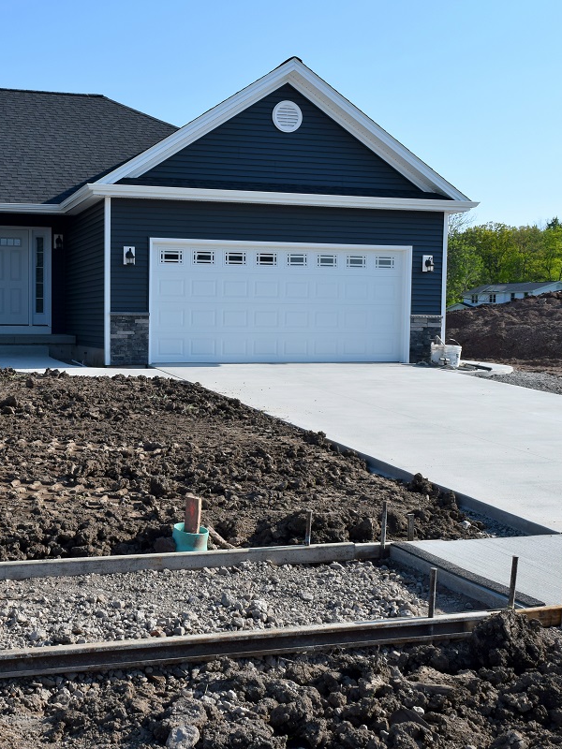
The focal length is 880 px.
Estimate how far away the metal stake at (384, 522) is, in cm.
525.4
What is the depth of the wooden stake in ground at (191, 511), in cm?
515.2
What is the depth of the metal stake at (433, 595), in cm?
405.1
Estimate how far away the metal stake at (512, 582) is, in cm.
424.6
